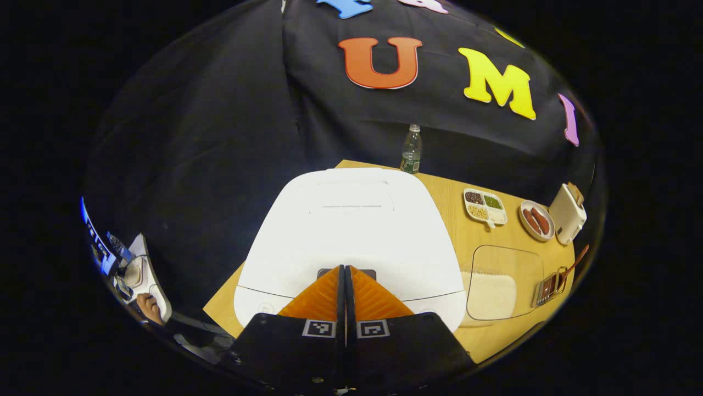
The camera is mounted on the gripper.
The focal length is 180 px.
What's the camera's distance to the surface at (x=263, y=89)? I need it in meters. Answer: It's 0.499 m away.
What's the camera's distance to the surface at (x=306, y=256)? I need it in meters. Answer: It's 0.176 m away.
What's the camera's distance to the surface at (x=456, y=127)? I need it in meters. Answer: It's 0.491 m away.
